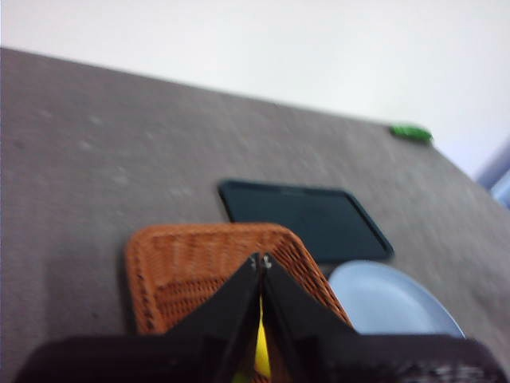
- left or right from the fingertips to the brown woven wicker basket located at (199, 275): left
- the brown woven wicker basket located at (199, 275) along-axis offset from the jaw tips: 8 in
